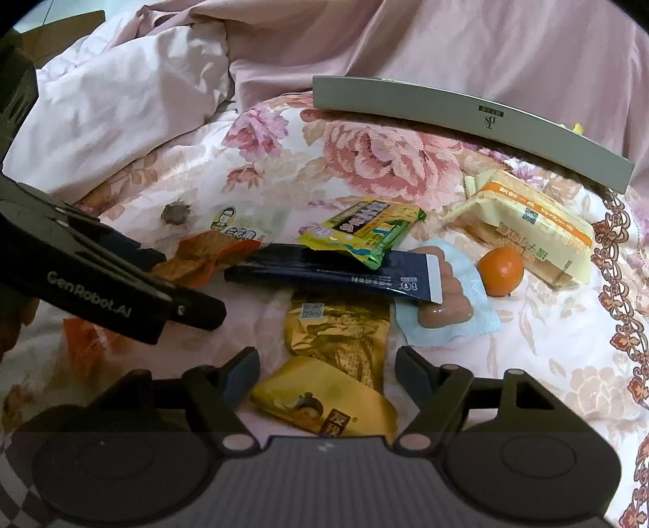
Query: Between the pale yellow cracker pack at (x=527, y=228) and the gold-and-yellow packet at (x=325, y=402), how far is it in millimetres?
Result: Looks like 184 millimetres.
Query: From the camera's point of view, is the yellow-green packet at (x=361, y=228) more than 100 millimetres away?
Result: yes
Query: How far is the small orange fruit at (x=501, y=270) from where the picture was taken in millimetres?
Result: About 175 millimetres from the camera.
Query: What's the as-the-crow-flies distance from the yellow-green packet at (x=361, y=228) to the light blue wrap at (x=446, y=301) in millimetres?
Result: Straight line: 73 millimetres.
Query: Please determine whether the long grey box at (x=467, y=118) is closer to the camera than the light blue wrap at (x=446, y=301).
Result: no
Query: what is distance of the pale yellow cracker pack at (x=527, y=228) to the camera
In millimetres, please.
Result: Estimated at 182 millimetres.
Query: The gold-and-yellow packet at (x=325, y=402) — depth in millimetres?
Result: Approximately 119 millimetres.
